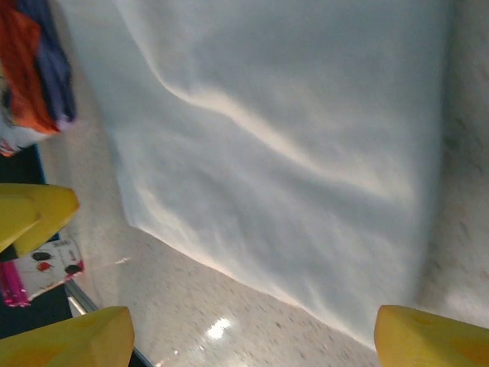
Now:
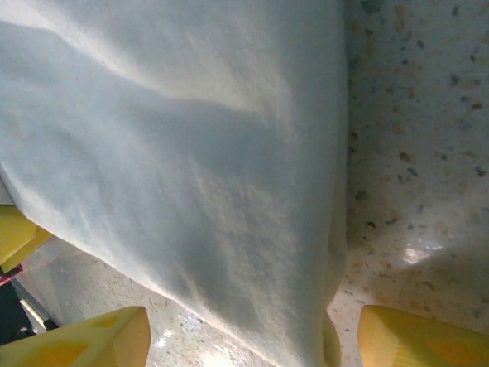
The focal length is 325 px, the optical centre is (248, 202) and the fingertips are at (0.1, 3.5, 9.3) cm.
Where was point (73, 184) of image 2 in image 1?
[211, 212]
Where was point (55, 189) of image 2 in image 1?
[193, 213]
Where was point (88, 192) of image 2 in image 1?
[227, 220]
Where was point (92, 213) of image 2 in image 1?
[227, 235]
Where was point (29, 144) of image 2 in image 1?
[174, 179]
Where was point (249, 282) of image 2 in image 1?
[365, 292]
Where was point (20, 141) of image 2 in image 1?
[166, 175]
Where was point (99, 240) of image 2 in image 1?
[230, 256]
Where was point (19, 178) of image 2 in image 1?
[160, 203]
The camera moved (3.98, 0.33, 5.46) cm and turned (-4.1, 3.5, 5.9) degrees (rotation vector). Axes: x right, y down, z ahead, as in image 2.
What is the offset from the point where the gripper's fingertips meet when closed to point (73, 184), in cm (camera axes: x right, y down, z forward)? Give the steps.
Match in image 1: (211, 212)
Lens distortion: small
Without the rotation = (211, 212) rotated by (4.1, -3.5, -5.9) degrees = (191, 194)
Parallax in x = 191 − 73 = 118 px
Pixels from centre = 191 − 248 = -57 px
Depth = (focal length × move right − pixels from centre × move ahead) / parallax = (325 × 3.98 − (-57) × 5.46) / 118 = (1293.5 − (-311.22)) / 118 = 1604.72 / 118 = 13.6 cm
Right of the camera = (x − centre x) × depth / focal length = (73 − 248) × 13.6 / 325 = -7.3 cm
Down from the camera = (y − centre y) × depth / focal length = (184 − 202) × 13.6 / 325 = -0.8 cm
Offset = (right, down, depth) − fingertips = (-7.3, -0.8, 13.6) − (0.1, 3.5, 9.3) = (-7.4, -4.3, 4.3) cm
Between the fingers? no
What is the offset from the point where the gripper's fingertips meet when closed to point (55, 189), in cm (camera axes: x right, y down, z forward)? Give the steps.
Match in image 1: (193, 213)
Lens distortion: small
Without the rotation = (193, 213) rotated by (4.1, -3.5, -5.9) degrees = (173, 196)
Parallax in x = 173 − 55 = 118 px
Pixels from centre = 173 − 248 = -75 px
Depth = (focal length × move right − pixels from centre × move ahead) / parallax = (325 × 3.98 − (-75) × 5.46) / 118 = (1293.5 − (-409.5)) / 118 = 1703 / 118 = 14.4 cm
Right of the camera ≈ -8.7 cm
Down from the camera ≈ -0.6 cm
Offset = (right, down, depth) − fingertips = (-8.7, -0.6, 14.4) − (0.1, 3.5, 9.3) = (-8.8, -4.1, 5.1) cm
Between the fingers? no
